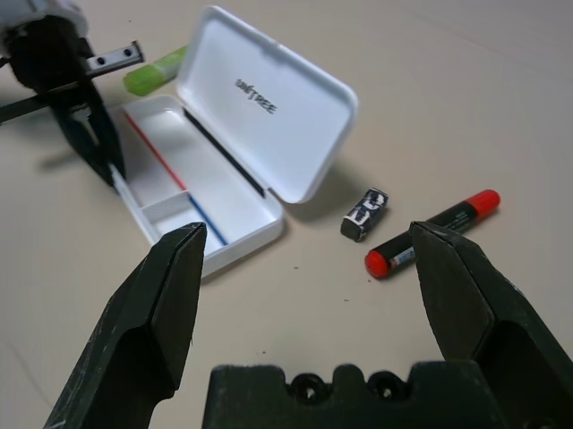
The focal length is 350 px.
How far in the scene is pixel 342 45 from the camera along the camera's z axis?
0.452 meters

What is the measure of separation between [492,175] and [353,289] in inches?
6.69

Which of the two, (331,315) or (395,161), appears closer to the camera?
(331,315)

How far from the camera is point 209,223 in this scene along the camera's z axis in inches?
9.96

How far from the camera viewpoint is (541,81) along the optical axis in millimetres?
402

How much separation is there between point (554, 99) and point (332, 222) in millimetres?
313

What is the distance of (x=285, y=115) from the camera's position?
0.242 metres

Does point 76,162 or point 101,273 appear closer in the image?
point 101,273

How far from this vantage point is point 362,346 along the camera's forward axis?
0.653ft

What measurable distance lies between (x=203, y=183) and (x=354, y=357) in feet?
0.553

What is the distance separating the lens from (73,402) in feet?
0.201

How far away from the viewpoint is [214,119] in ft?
1.000

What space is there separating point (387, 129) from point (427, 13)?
1.079ft

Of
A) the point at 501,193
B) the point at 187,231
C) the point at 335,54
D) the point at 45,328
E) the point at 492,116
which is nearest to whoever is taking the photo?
the point at 187,231

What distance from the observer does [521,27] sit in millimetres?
510

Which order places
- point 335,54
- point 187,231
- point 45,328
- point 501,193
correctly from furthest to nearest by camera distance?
point 335,54, point 501,193, point 45,328, point 187,231

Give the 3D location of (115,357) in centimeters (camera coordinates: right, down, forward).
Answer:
(-3.3, 2.8, 6.9)

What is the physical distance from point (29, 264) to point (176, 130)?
0.160 m

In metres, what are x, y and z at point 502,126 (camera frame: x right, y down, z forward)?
(0.217, -0.087, 0.341)

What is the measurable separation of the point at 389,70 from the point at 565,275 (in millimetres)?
283

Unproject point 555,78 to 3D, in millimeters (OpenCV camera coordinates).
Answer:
(321, -160, 408)

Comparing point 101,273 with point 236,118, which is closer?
point 101,273

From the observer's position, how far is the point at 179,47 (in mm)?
437
